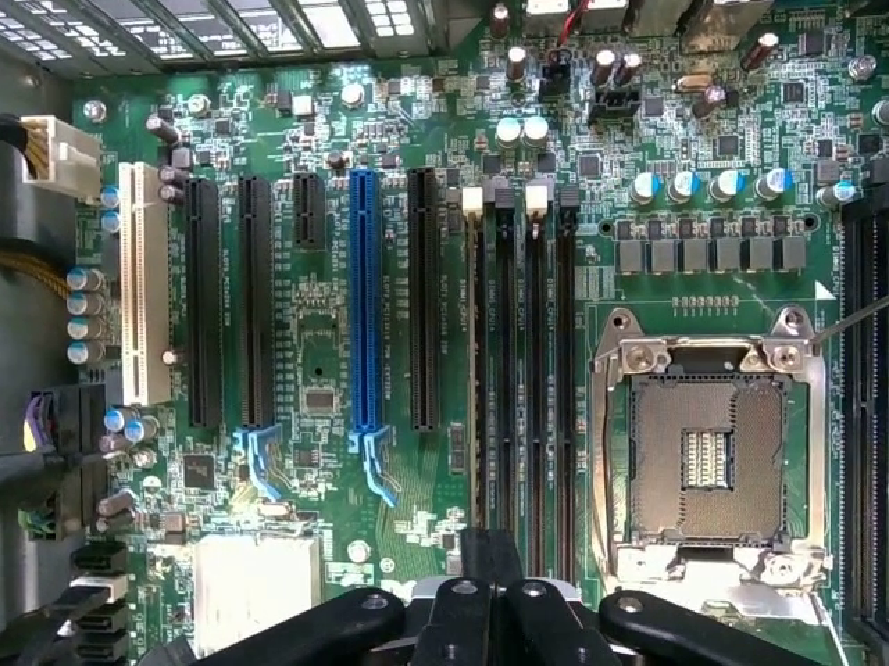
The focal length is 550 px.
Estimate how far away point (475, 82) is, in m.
0.192
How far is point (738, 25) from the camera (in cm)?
16.8
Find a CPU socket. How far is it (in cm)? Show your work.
Pixel: (702, 459)
Endpoints: (706, 336), (710, 605)
Span in the image = √((710 - 706)² + (605 - 336)²) = 269 px
Actual span ≈ 8.8 cm
Depth = focal length × actual span / span in the image = 550 × 8.8 / 269 = 18.0 cm
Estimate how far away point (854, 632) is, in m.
0.178
